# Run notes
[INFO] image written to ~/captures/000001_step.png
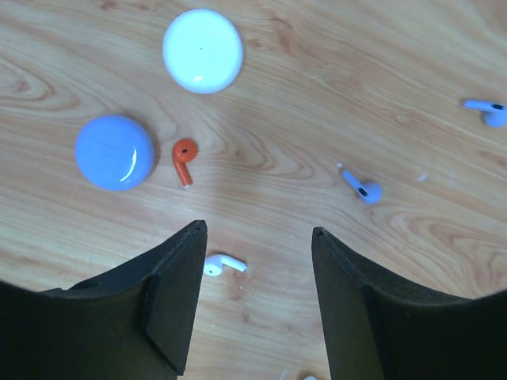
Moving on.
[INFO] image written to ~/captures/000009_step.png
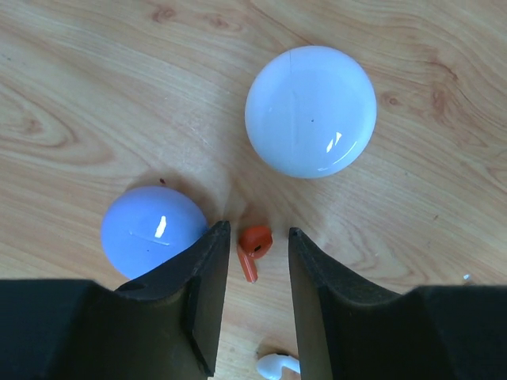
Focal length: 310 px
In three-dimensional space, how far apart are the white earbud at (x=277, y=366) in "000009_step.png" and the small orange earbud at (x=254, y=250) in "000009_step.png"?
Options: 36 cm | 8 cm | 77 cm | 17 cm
8 cm

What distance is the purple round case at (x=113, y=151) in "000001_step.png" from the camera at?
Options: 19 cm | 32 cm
19 cm

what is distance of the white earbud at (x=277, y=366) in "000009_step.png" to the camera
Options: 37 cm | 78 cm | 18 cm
18 cm

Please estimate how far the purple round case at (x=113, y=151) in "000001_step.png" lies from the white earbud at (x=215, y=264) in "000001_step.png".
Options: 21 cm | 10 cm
10 cm

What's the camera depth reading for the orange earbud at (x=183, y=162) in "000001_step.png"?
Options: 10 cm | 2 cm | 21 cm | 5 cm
21 cm

